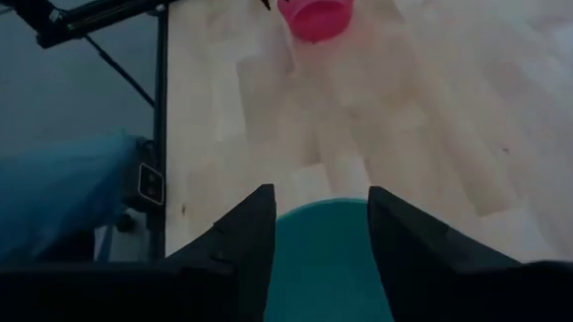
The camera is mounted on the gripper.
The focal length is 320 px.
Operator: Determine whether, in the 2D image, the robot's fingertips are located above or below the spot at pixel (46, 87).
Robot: Below.
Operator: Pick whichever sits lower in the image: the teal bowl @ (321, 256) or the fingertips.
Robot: The teal bowl @ (321, 256).
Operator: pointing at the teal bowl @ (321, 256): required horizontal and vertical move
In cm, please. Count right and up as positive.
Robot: [1.2, -9.3]
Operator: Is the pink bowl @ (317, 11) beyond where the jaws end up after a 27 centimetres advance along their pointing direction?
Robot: Yes.
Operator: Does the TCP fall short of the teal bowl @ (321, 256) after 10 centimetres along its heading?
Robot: No.
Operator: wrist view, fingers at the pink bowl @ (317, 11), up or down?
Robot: up
